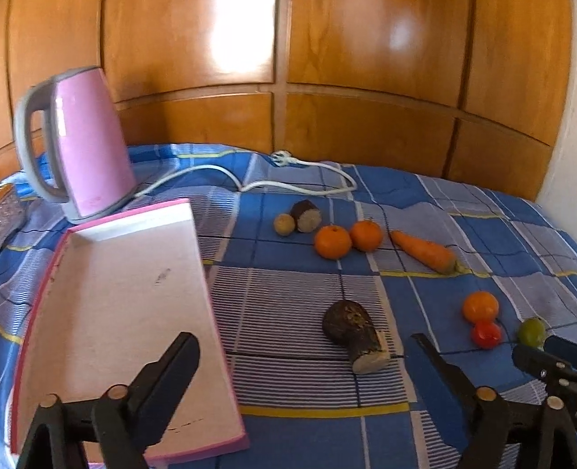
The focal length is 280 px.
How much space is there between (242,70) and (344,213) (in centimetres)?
33.3

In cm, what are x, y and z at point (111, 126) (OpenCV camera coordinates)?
(-27.2, -17.0, 33.5)

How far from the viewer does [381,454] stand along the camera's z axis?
5.04 inches

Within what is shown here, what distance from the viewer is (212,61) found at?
43.3 centimetres

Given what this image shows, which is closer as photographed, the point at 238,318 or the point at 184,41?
the point at 238,318

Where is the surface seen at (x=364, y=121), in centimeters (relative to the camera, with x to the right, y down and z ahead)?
(14.8, -22.7, 50.2)

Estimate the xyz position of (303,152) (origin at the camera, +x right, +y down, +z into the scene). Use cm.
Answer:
(2.9, -16.6, 54.1)

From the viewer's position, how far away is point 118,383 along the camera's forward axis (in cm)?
15.8

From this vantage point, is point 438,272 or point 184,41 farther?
point 184,41

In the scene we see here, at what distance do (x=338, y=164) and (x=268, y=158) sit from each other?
13.6cm

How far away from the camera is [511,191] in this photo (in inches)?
22.11

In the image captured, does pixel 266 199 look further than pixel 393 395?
Yes

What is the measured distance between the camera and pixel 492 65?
39.1 centimetres

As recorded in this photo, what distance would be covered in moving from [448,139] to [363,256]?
0.408 metres

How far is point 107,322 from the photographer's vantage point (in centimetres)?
20.5

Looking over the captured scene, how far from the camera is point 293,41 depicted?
16.35 inches

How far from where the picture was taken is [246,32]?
1.323 ft

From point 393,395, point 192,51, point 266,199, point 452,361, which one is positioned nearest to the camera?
point 393,395

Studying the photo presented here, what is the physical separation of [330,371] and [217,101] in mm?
496

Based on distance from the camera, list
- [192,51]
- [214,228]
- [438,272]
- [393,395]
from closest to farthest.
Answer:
1. [393,395]
2. [438,272]
3. [214,228]
4. [192,51]

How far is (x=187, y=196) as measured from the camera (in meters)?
0.383

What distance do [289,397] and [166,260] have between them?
0.640 feet

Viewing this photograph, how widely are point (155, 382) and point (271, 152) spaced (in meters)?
0.518
